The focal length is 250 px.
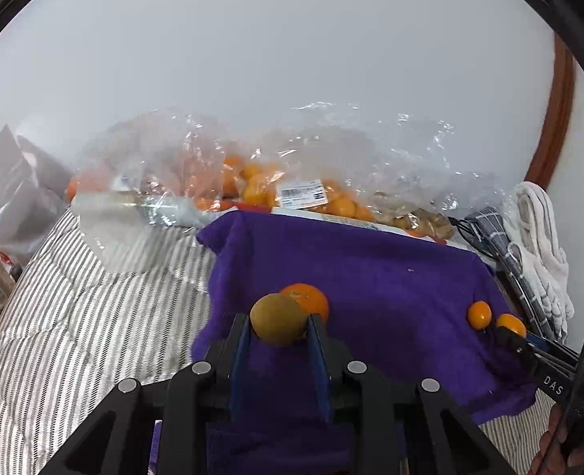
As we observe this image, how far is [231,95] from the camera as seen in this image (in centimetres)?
29.8

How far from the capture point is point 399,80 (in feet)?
0.99

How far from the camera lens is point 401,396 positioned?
0.204 ft

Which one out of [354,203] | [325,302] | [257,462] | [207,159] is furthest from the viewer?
[354,203]

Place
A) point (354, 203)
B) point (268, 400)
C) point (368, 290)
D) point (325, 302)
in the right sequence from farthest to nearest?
1. point (354, 203)
2. point (368, 290)
3. point (325, 302)
4. point (268, 400)

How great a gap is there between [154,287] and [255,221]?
11.0 cm

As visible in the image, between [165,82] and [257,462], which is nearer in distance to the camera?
[257,462]

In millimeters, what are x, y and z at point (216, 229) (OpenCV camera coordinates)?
(-67, -8, 212)

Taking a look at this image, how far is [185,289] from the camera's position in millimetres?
194

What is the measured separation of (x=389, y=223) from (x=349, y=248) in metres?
0.10

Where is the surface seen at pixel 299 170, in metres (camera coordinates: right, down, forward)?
(0.009, -0.082, 0.298)

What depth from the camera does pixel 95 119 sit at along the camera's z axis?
26.9 cm

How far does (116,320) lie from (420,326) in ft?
0.90

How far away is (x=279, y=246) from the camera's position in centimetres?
23.1

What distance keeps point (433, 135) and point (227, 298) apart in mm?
341

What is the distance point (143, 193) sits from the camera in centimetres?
22.3

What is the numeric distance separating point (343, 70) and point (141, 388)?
15.41 inches

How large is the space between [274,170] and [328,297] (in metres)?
0.16

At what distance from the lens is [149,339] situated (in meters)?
0.15

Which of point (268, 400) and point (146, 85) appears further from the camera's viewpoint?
point (146, 85)

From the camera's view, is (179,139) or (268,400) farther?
(179,139)

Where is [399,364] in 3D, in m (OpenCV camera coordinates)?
(0.091, 0.103, 0.172)

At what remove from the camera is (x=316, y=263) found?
238 millimetres
